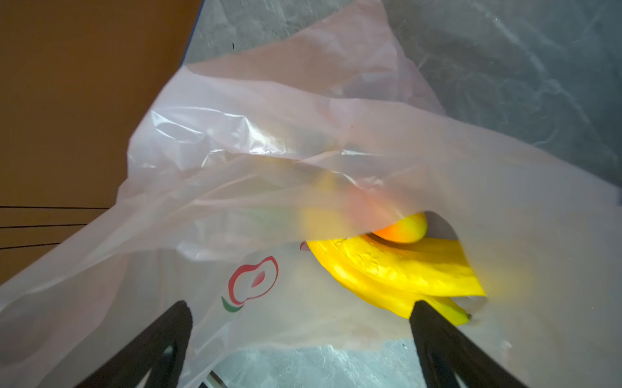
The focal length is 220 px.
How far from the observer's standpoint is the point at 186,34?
48.6 cm

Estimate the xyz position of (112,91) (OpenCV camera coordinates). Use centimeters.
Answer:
(-36.6, -17.4, 41.8)

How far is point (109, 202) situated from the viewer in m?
0.48

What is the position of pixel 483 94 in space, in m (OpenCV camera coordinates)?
(0.200, -0.097, 0.242)

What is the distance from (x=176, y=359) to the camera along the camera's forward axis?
0.276 feet

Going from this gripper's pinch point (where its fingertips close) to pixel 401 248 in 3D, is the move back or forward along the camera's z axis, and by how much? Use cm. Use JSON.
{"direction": "forward", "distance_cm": 11.0}

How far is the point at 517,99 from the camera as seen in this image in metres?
0.23

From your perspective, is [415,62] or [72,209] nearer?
[415,62]

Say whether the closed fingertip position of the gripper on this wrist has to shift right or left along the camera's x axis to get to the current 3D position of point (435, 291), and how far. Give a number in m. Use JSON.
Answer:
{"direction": "right", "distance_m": 0.109}

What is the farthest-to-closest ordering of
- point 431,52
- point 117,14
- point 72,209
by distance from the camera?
1. point 72,209
2. point 117,14
3. point 431,52

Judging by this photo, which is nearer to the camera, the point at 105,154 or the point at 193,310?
the point at 193,310

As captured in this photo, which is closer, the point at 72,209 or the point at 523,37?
the point at 523,37

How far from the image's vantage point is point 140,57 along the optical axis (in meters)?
0.43

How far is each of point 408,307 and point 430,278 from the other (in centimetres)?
3.8

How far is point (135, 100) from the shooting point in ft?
1.48

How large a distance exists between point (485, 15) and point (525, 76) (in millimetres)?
82

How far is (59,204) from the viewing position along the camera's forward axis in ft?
1.36

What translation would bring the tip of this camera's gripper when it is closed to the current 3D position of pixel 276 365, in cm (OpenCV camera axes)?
(-3.7, 18.2, 21.0)

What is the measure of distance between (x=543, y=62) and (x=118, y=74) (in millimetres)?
635

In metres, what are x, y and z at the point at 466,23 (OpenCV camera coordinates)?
(0.191, -0.180, 0.255)

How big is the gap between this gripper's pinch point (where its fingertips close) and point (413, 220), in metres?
0.15

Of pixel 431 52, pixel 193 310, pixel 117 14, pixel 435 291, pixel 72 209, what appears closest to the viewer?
pixel 435 291

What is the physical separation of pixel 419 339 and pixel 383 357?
0.703 ft

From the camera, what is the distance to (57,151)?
386mm

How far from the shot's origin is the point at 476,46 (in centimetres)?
24.9

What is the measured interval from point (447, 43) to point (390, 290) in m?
0.27

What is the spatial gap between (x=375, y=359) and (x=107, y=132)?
58.6 cm
